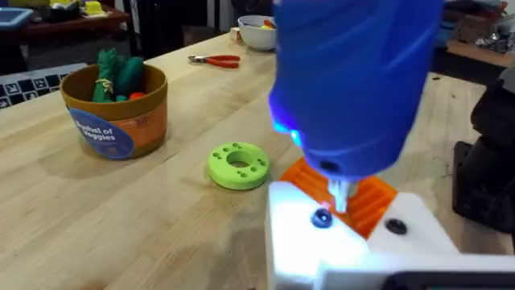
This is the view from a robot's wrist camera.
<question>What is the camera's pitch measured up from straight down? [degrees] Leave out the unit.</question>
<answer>54</answer>
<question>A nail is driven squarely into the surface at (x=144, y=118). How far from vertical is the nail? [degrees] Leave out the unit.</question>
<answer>85</answer>
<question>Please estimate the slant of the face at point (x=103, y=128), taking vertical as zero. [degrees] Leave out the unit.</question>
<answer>4</answer>
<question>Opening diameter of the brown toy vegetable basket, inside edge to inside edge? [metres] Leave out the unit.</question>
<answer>0.125</answer>
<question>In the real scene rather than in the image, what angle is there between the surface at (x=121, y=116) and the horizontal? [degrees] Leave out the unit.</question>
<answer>87</answer>
